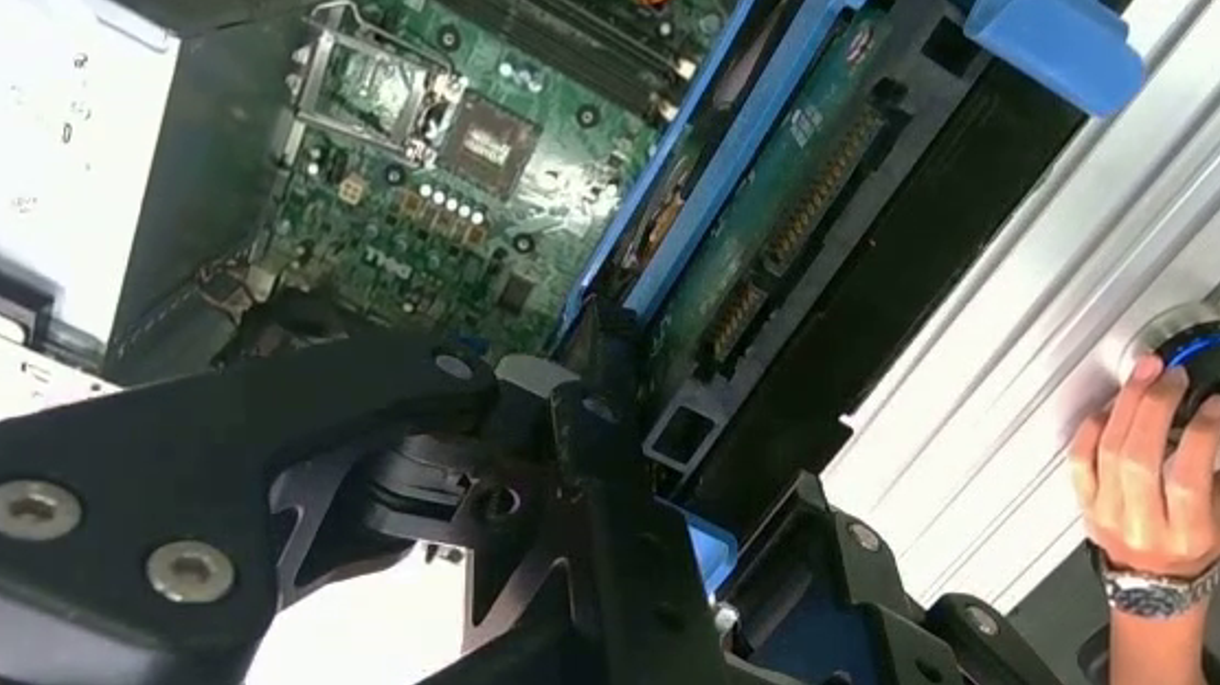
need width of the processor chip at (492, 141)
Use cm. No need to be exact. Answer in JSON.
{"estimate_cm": 4}

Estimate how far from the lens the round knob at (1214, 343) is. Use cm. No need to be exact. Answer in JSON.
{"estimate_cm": 47}

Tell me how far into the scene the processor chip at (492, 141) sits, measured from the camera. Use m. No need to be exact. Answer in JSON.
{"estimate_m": 0.44}

